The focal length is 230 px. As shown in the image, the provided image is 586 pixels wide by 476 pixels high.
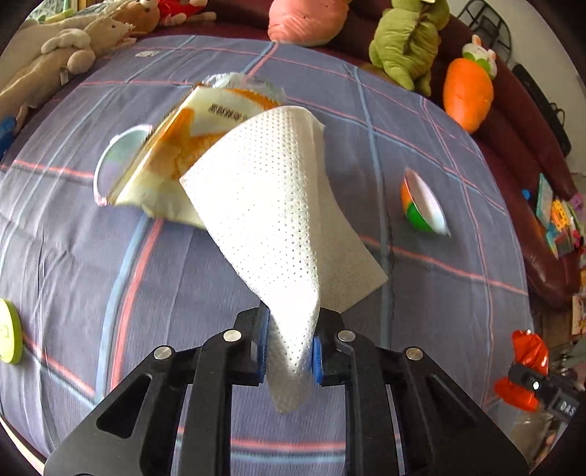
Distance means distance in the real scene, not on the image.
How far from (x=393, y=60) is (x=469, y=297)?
713 millimetres

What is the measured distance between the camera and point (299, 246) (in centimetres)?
9.5

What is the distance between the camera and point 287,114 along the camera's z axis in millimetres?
108

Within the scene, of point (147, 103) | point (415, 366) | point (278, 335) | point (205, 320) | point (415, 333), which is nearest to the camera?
point (415, 366)

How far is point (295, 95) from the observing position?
23.8cm

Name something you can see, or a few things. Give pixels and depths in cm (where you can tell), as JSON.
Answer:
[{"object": "orange-and-green empty cup", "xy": [424, 204], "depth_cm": 18.5}, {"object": "white dotted paper towel", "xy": [271, 204], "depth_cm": 9.8}, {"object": "checked bedsheet", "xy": [183, 292], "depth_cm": 12.2}, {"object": "clear round lid", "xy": [117, 160]}, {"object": "carrot", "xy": [468, 92]}, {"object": "lime disc", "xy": [9, 331]}]

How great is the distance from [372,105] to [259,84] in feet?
0.651

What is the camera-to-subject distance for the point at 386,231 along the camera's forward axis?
0.178 m

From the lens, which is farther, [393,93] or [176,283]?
[393,93]

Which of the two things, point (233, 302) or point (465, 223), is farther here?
point (465, 223)

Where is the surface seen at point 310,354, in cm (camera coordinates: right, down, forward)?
(1.0, 4.7, 8.2)

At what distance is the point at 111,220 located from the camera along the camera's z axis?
0.127m

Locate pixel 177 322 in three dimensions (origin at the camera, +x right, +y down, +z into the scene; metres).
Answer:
(-0.063, 0.048, 0.113)

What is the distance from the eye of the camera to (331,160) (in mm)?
197

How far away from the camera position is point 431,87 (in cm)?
58.0

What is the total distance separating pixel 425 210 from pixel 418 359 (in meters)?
0.163

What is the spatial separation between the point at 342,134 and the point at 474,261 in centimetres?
21.6

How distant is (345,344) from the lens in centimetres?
7.2
